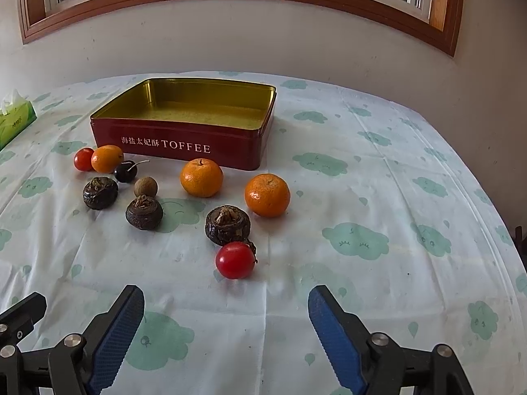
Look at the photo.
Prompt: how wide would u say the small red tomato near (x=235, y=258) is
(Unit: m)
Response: 0.028 meters

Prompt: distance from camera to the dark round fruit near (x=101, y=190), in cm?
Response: 22.8 centimeters

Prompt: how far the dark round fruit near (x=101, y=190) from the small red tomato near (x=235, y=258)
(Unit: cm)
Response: 15.2 centimeters

